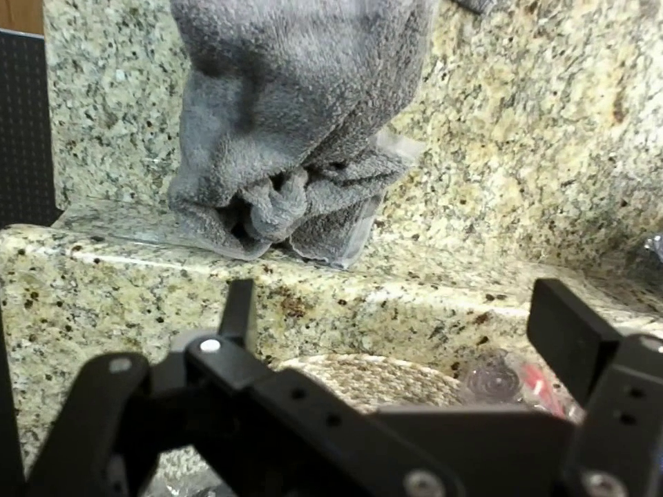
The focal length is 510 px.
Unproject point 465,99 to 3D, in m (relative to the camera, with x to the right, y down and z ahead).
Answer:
(0.120, -0.135, 0.465)

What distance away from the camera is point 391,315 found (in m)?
0.431

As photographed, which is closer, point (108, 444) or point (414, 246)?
point (108, 444)

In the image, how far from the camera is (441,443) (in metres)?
0.089

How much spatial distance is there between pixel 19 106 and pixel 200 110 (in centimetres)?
117.1

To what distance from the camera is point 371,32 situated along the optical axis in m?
0.292

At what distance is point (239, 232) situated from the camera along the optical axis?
0.393 meters

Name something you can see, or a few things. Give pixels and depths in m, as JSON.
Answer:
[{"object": "raised ledge", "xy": [146, 290], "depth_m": 0.404}, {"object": "grey towel", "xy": [298, 103], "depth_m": 0.306}, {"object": "woven mat", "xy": [371, 375], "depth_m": 0.456}]

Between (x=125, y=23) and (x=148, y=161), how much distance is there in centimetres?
12.0

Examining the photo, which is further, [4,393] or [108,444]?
[4,393]

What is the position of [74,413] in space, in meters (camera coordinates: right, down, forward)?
(-0.047, 0.030, 0.091)

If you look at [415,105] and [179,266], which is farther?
[415,105]

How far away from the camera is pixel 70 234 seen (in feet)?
1.297

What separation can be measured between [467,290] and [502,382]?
8.6cm

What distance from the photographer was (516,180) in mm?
507

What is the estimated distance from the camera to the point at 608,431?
0.083 meters

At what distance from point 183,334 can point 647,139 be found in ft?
1.522

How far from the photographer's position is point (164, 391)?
109 millimetres
